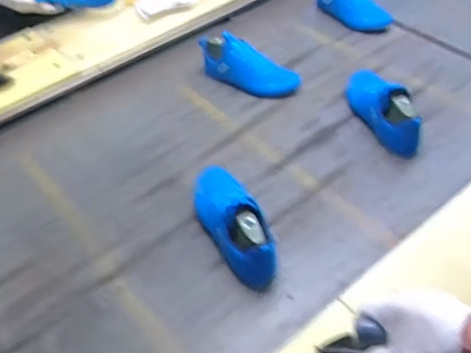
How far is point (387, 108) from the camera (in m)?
0.936
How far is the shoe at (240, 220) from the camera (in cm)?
80.0
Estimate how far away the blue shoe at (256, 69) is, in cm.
115.3
